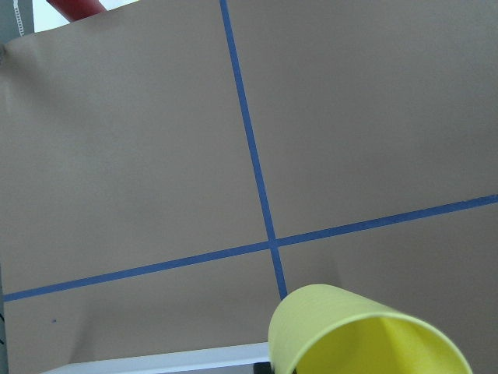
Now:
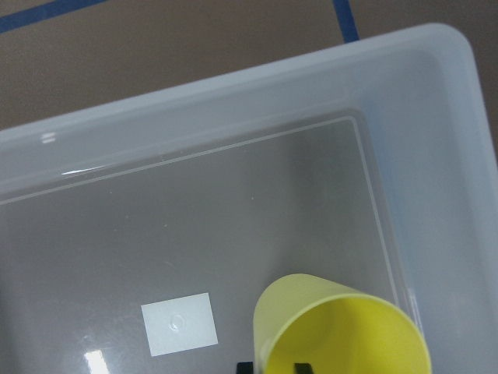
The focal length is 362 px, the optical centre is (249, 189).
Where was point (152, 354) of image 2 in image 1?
out of view
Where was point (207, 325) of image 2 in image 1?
out of view
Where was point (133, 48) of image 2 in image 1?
[174, 293]
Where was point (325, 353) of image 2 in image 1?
out of view
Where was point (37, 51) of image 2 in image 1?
[129, 289]
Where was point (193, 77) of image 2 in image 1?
[201, 312]
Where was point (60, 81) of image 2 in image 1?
[138, 305]
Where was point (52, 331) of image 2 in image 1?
out of view
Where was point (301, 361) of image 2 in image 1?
out of view
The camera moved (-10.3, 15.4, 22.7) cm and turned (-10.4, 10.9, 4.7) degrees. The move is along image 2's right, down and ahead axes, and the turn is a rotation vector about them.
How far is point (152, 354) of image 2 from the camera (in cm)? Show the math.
Same point in image 1: out of view, so can't triangulate
Depth: about 24.1 cm
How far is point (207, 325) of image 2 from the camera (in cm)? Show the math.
Same point in image 1: out of view, so can't triangulate
Depth: about 24.1 cm
